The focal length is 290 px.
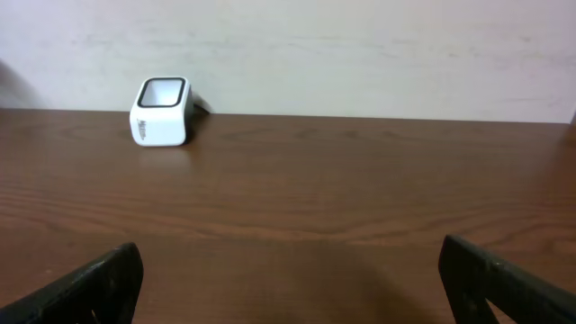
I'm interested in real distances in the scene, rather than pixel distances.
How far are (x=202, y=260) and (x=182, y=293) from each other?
3.9 cm

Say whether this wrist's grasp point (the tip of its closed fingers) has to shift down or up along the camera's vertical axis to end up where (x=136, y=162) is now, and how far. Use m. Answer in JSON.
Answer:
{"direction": "up", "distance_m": 0.032}

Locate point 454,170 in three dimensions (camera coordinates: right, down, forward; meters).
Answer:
(0.257, 0.015, 0.440)

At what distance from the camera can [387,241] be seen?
320 millimetres

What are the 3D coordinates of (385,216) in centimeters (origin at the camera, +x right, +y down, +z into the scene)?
(12.2, 6.8, 35.4)

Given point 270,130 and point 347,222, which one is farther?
point 270,130

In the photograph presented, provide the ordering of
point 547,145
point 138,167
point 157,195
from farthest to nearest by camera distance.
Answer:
point 547,145 → point 138,167 → point 157,195

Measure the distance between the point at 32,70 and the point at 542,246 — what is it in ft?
2.908

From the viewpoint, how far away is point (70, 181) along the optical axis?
1.360 feet

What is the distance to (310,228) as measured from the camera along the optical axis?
0.337 meters

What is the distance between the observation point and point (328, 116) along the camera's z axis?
2.011 ft

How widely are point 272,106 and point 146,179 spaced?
293 millimetres

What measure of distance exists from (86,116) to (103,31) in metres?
0.180

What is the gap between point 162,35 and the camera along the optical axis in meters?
0.541

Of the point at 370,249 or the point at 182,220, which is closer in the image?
the point at 370,249

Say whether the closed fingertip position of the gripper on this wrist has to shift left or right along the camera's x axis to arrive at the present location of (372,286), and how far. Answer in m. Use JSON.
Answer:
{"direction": "right", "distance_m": 0.081}

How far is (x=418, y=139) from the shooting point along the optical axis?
527 millimetres

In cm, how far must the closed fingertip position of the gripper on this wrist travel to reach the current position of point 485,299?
5.6

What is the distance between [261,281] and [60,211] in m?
0.274

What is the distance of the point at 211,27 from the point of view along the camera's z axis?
0.529 meters

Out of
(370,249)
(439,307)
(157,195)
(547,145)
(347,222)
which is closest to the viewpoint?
(439,307)

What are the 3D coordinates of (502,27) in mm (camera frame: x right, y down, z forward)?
(380, -233, 505)

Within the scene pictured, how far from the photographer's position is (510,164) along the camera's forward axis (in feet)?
1.496

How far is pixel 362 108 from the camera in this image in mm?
600

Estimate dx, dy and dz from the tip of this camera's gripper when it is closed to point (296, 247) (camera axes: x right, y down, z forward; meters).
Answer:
(0.012, 0.058, 0.219)

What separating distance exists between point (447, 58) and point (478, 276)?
0.569 m
